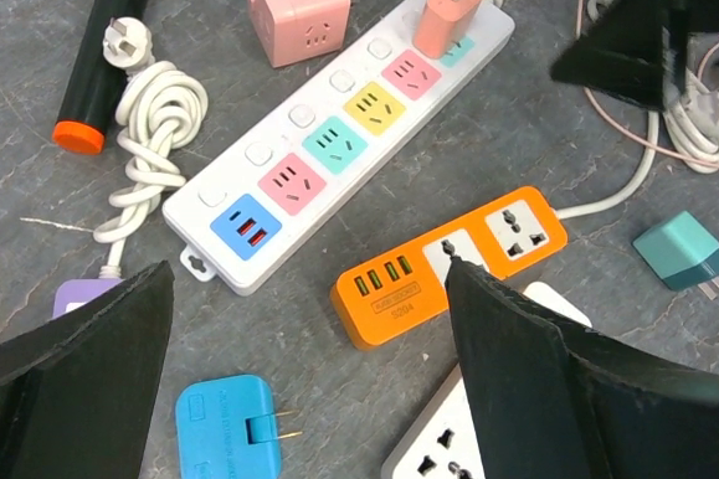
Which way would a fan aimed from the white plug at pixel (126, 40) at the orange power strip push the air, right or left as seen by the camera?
right
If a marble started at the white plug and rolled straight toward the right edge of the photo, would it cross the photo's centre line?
yes
